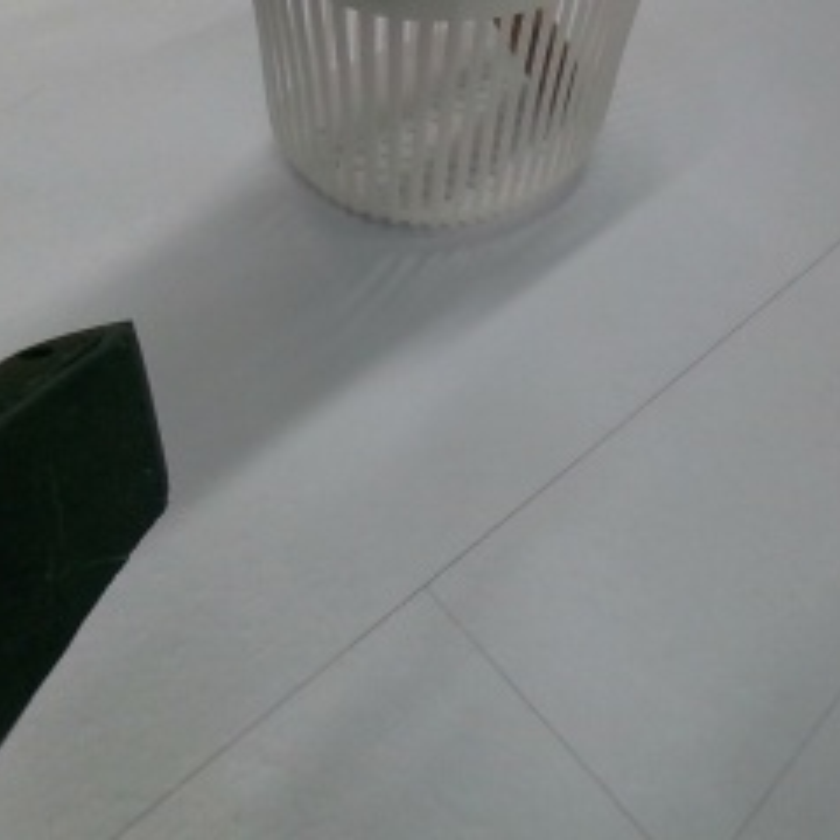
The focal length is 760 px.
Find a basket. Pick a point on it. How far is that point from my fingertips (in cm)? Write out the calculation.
Where the fingertips would meet: pixel (513, 387), depth ~ 10.8 cm
Basket: pixel (446, 106), depth ~ 21.4 cm
Forward = object depth - fingertip depth = 21.4 - 10.8 = 10.6 cm
Right of the fingertips ~ -1.4 cm
Down from the fingertips ~ -8.4 cm
Total distance = sqrt(forward**2 + right**2 + down**2) = sqrt(10.6**2 + (-1.4)**2 + (-8.4)**2) = 13.6 cm
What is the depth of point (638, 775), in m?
0.180
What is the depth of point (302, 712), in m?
0.177
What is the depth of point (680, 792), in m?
0.180
